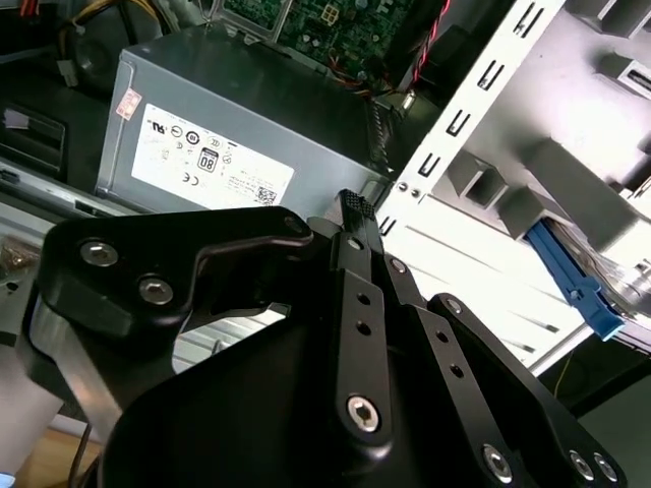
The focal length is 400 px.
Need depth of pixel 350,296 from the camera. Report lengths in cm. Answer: Roughly 9.2 cm
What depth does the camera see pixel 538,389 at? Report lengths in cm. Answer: Roughly 9.5 cm
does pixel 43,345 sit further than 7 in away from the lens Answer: No
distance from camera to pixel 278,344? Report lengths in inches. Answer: Roughly 3.2 in
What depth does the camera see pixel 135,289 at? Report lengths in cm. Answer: Roughly 7.1 cm
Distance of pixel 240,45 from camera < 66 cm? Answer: Yes
